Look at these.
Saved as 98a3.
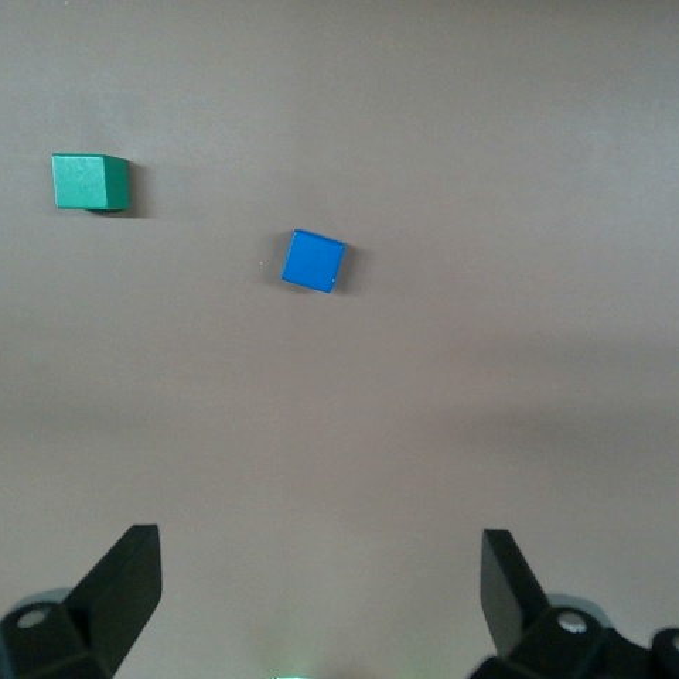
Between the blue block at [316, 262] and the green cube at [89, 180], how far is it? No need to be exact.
Approximately 22 centimeters.
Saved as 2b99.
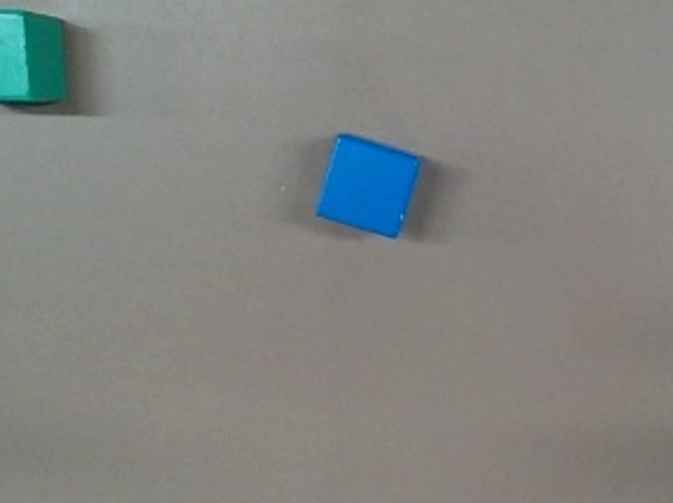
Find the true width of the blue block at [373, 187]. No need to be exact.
Approximately 5 centimeters.
